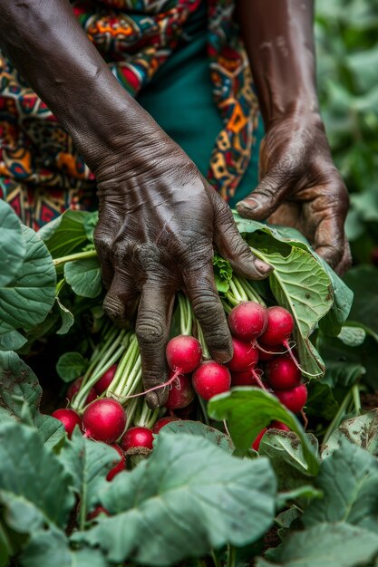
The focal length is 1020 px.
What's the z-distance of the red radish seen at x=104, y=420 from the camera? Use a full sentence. The red radish seen at x=104, y=420 lies at roughly 73.6 centimetres from the camera.
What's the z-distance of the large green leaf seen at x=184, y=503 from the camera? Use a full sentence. The large green leaf seen at x=184, y=503 lies at roughly 57.3 centimetres from the camera.
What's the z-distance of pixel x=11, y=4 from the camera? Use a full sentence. Pixel x=11, y=4 lies at roughly 74.1 centimetres from the camera.
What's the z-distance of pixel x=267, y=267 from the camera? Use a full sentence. Pixel x=267, y=267 lies at roughly 76.1 centimetres from the camera.
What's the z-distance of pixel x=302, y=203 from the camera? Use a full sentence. Pixel x=302, y=203 lies at roughly 91.1 centimetres from the camera.
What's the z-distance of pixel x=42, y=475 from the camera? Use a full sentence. Pixel x=42, y=475 lies at roughly 58.9 centimetres from the camera.
